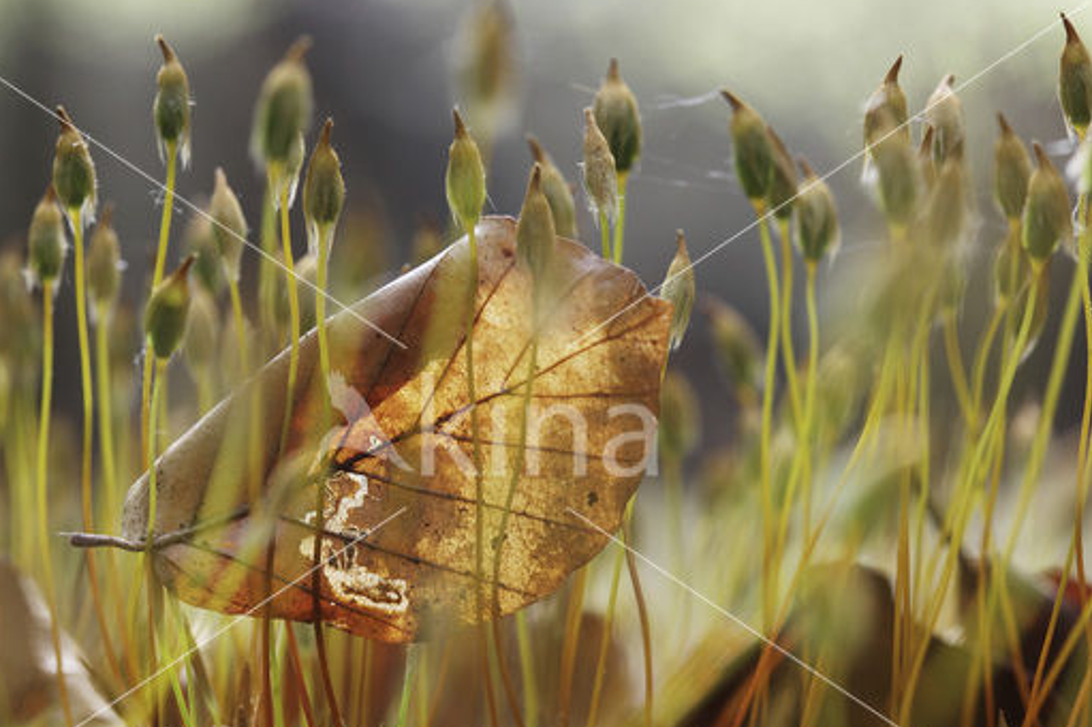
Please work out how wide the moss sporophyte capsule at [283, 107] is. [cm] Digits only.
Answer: 0.5
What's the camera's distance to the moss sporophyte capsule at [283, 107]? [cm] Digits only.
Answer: 15.0
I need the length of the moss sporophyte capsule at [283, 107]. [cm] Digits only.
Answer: 1.2
